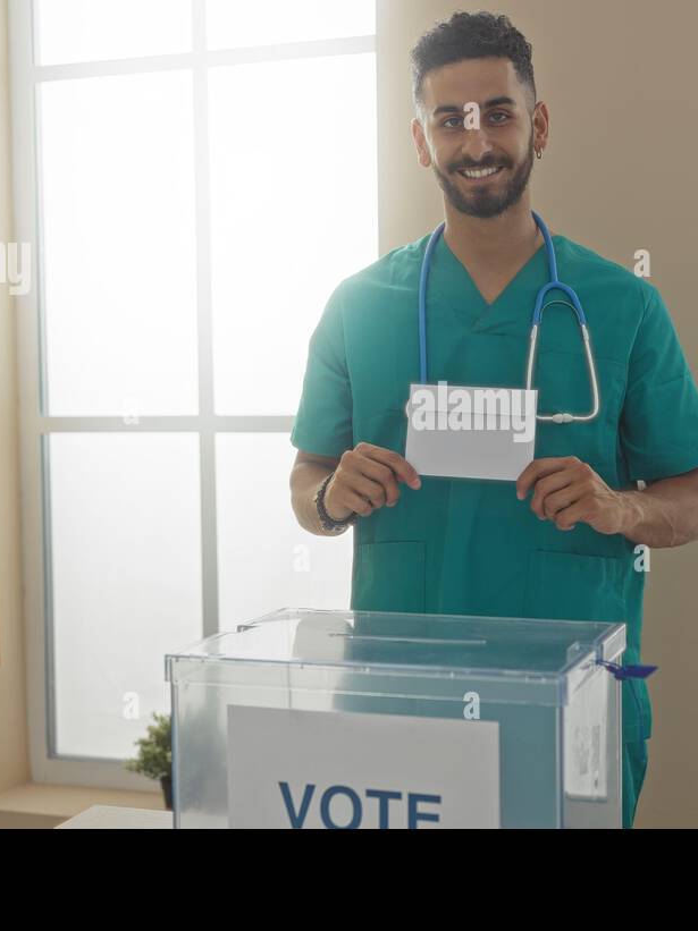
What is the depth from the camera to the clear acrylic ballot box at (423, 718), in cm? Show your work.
Edges: (172, 718), (620, 718)
True size across the view ≈ 32.9 cm
Apparent size = 620 - 172 = 448 px
Focal length ≈ 1130 px
Distance = focal length · true size / apparent size = 1130 · 32.9 / 448 = 83.0 cm
